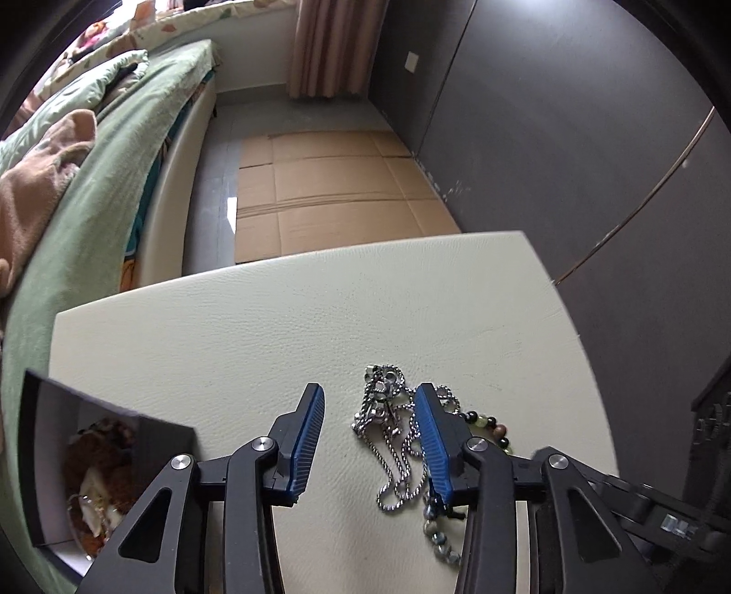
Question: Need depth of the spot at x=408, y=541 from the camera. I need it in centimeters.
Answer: 11.9 cm

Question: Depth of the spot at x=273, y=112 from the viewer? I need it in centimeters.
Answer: 101.8 cm

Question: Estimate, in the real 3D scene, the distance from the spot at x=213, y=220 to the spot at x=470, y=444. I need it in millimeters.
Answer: 864 mm

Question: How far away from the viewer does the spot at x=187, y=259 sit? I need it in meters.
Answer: 0.643 m

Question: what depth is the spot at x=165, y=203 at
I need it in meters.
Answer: 0.421 m

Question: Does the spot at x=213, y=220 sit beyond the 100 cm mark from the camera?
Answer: no

